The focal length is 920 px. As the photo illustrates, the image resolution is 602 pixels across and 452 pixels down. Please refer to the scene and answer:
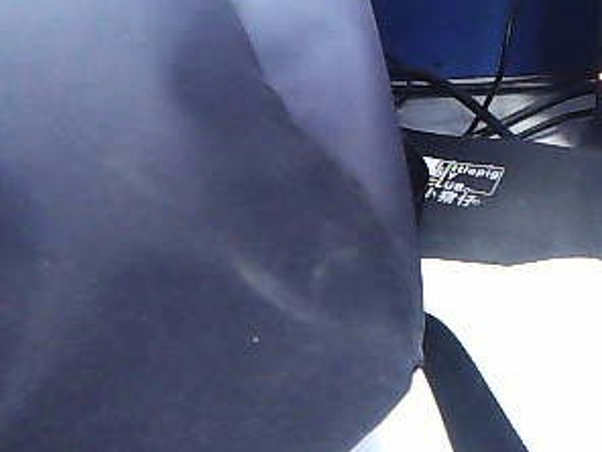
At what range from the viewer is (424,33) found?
24.79 inches

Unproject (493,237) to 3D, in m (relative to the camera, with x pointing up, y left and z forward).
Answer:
(-0.006, -0.094, 0.451)

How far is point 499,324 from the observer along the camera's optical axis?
1.298 ft

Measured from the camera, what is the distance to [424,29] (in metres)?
0.628

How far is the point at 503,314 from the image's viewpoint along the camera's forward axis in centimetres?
40.1

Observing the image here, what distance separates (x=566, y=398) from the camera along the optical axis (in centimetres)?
35.2

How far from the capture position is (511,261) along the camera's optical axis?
0.443m

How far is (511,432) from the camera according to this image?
0.340 m

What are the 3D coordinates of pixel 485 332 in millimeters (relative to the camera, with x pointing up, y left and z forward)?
(-45, -78, 392)

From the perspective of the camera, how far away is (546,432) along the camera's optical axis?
1.109 feet

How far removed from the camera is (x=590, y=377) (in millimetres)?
358

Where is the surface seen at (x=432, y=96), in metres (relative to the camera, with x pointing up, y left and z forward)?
(0.088, -0.089, 0.620)
